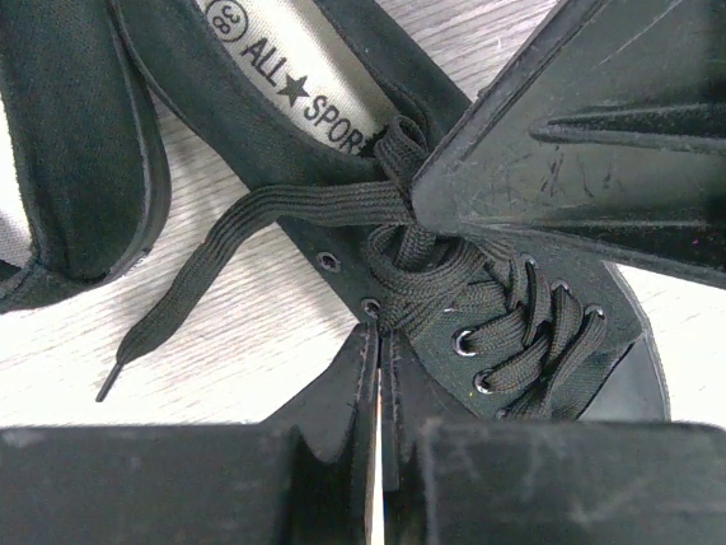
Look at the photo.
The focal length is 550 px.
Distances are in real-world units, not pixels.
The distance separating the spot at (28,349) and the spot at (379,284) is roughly 12.8 centimetres.
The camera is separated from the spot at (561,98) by 9.1 centimetres.
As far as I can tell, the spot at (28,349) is 19.1 centimetres from the camera.
